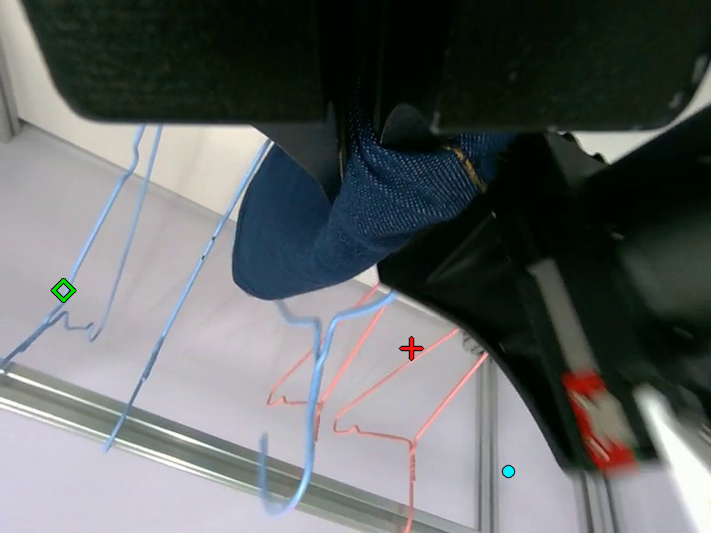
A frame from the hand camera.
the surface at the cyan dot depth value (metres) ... 0.796
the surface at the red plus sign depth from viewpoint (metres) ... 0.922
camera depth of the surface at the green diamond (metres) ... 0.688
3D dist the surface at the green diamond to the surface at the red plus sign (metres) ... 0.647
